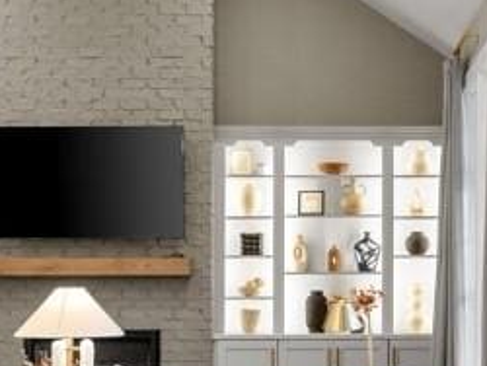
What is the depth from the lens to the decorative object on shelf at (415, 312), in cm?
939.1
